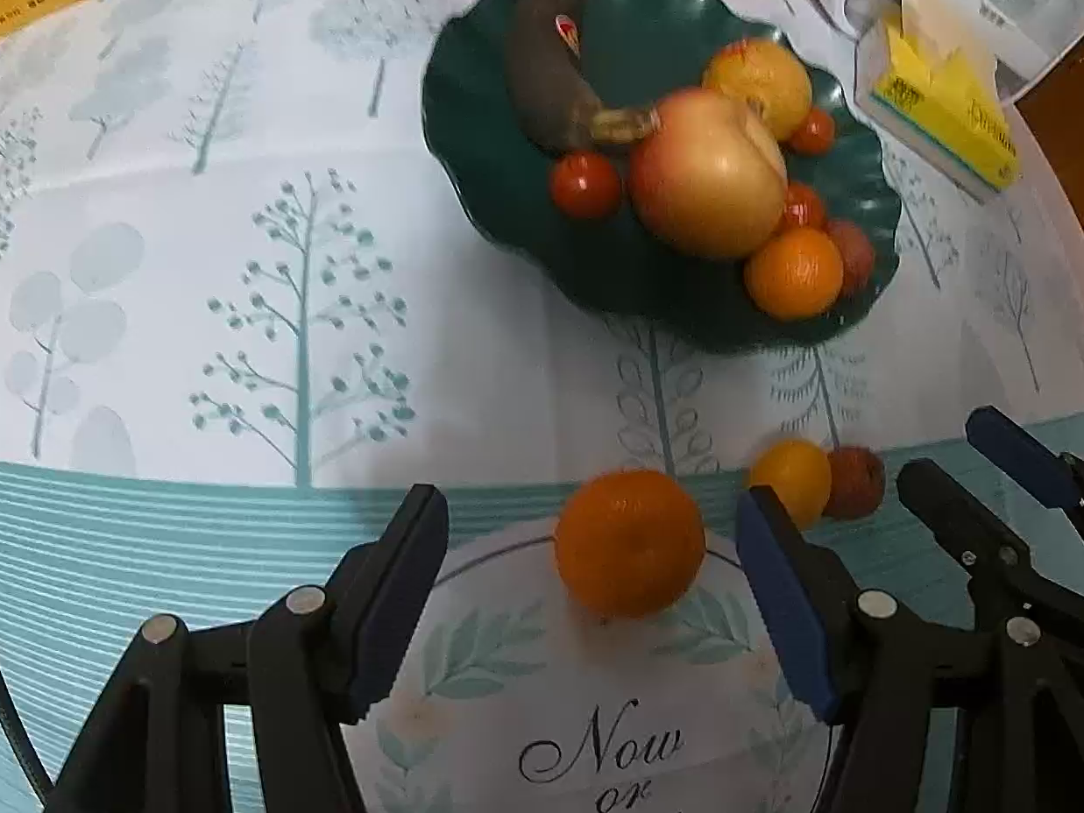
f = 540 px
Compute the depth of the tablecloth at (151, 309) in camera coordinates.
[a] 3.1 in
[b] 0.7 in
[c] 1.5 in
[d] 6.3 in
[d] 6.3 in
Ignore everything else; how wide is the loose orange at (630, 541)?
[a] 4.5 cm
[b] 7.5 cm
[a] 4.5 cm
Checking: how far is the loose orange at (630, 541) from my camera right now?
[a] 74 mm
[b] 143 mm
[b] 143 mm
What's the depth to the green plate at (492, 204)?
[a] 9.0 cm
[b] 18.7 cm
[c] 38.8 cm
[b] 18.7 cm
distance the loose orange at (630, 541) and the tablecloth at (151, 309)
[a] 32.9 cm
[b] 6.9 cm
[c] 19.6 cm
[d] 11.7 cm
[c] 19.6 cm
